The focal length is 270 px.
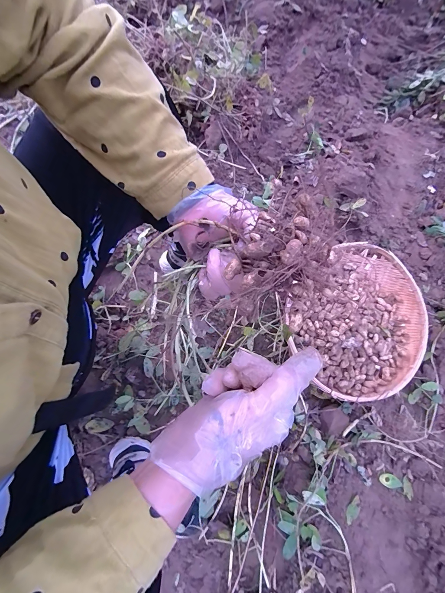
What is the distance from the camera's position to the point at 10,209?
21.6 cm

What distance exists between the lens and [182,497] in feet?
0.599

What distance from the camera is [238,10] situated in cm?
122.9

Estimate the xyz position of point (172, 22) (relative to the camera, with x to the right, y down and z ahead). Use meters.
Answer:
(-0.177, -0.971, 0.995)

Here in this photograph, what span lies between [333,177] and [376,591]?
1.026 m

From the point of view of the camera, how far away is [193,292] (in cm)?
30.1

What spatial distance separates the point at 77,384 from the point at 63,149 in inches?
11.80

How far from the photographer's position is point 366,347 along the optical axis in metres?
0.646

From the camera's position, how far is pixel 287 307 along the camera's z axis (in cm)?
64.4

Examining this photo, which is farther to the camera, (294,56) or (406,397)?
(294,56)

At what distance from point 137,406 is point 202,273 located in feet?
1.499

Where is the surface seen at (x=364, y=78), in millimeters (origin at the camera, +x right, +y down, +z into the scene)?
(615, -940, 1175)

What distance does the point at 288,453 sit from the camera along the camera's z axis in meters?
0.651

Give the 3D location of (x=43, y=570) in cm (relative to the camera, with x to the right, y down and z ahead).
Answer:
(-10.6, 16.3, 16.2)

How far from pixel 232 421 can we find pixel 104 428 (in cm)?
52.5

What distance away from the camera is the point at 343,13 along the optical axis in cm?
125.2

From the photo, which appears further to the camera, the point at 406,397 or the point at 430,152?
the point at 430,152

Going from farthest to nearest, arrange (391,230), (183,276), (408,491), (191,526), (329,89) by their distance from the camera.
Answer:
(329,89), (391,230), (408,491), (191,526), (183,276)

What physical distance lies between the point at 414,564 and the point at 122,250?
1.017 m

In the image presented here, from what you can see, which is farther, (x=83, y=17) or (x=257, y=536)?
(x=257, y=536)

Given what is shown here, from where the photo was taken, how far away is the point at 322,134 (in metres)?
0.980

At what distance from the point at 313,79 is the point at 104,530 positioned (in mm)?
1441

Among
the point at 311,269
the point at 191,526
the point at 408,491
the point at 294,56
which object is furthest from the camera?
the point at 294,56
